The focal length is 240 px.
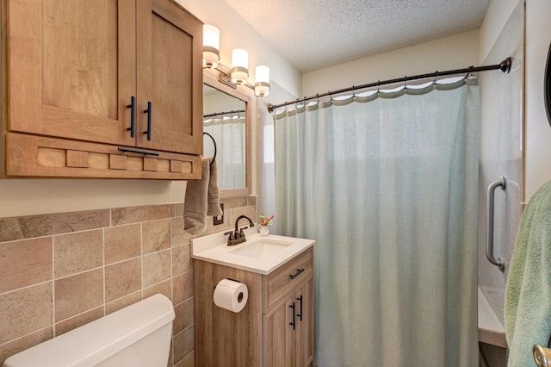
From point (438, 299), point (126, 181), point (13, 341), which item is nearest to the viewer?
point (13, 341)

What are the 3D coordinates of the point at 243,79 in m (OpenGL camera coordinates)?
(-0.21, 0.68, -1.54)

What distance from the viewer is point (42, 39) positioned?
0.59m

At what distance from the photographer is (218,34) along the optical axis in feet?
4.53

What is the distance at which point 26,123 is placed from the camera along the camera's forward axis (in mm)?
561

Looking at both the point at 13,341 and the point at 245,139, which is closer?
the point at 13,341

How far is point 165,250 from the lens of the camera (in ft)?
3.92

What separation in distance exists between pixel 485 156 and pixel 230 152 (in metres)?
1.71

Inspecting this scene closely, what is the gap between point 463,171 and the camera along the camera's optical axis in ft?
4.46

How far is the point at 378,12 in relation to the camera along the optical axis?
165 cm

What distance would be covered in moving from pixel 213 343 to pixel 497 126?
80.4 inches

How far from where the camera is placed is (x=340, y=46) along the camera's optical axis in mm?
2057

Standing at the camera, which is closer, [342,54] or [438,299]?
[438,299]

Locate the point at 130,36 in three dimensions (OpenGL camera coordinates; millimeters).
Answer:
(-474, 480, -770)

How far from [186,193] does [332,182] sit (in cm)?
106

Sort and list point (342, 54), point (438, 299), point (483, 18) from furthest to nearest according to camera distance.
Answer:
point (342, 54) > point (483, 18) > point (438, 299)

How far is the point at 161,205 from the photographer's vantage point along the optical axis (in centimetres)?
119

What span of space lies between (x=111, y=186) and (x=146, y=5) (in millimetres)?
703

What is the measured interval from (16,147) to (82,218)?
447mm

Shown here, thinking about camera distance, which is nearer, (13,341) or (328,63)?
(13,341)

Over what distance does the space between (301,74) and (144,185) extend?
2.08 m

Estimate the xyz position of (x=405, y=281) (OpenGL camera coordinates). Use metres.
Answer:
(0.85, -0.63, -1.53)

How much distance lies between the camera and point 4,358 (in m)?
0.74
